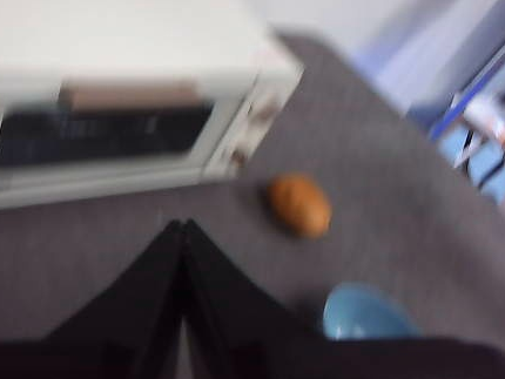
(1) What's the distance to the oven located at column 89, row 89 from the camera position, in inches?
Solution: 17.8 in
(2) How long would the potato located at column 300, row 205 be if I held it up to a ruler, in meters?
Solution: 0.093 m
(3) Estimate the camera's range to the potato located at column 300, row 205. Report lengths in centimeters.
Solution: 66.6 cm
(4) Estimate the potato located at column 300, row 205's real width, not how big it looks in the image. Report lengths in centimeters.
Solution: 6.6 cm
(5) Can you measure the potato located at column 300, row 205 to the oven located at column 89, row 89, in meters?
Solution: 0.336 m
